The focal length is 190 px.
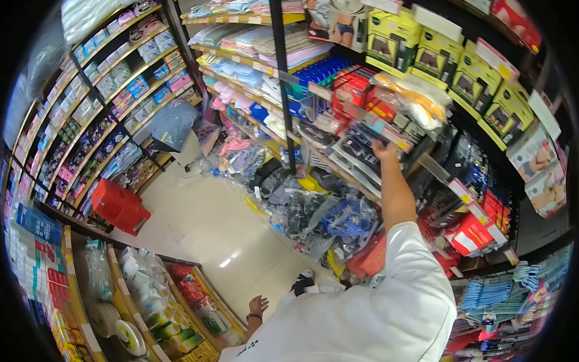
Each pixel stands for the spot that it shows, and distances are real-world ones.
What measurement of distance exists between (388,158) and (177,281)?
1465 millimetres

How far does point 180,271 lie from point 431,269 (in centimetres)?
152.6

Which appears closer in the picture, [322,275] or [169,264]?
[169,264]

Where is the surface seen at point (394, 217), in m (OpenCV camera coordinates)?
(0.239, 0.083, 0.377)

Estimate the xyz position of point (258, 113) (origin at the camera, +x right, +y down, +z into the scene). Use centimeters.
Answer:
(-19.9, -43.0, 115.1)

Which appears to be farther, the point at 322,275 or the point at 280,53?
the point at 322,275

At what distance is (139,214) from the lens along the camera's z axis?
1.557 metres

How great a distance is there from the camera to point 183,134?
153.9cm

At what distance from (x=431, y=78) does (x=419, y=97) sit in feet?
0.297

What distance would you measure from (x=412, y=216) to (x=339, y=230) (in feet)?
2.428

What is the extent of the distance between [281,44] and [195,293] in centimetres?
156.4

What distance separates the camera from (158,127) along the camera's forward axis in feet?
4.826

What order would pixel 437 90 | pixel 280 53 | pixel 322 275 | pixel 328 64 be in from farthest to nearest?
1. pixel 322 275
2. pixel 328 64
3. pixel 280 53
4. pixel 437 90

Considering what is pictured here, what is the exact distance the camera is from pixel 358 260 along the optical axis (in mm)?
970

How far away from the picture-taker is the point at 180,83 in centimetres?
152.9

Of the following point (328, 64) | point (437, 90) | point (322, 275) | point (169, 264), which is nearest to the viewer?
point (437, 90)

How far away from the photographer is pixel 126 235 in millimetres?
1495

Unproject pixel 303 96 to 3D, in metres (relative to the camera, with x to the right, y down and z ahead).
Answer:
(0.056, -0.339, 0.704)

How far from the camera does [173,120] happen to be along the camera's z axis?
148.3cm

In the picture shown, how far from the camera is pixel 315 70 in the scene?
0.702 metres

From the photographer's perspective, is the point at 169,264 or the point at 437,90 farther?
the point at 169,264

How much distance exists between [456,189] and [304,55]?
75.0 centimetres

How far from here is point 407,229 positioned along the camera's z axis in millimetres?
308
